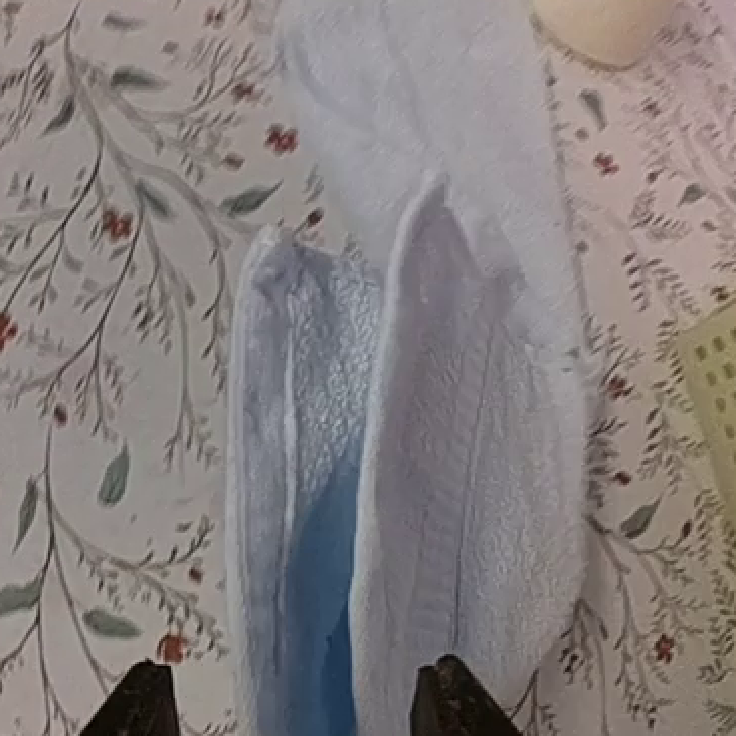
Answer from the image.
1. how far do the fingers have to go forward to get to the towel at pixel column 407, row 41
0.360 m or so.
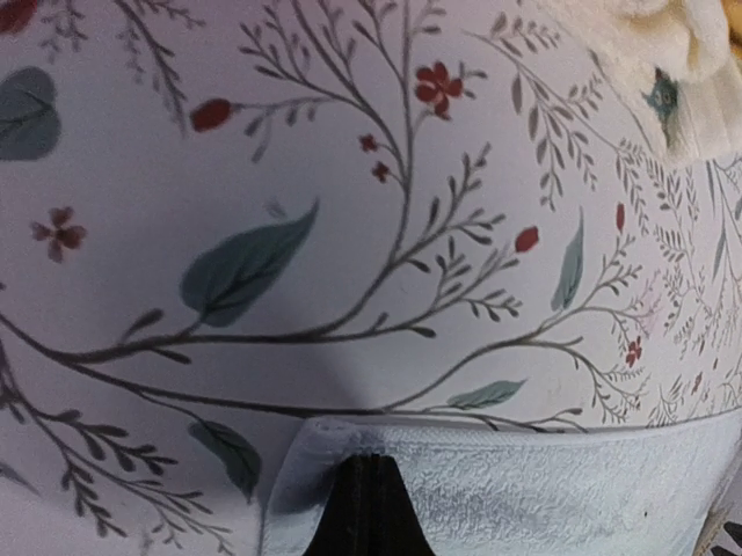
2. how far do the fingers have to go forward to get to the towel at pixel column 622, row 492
0.038 m or so.
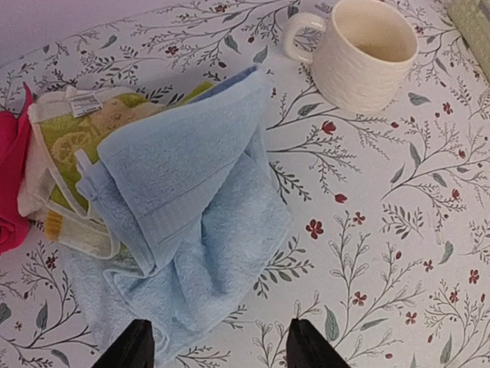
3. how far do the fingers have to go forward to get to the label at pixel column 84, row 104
0.210 m or so.
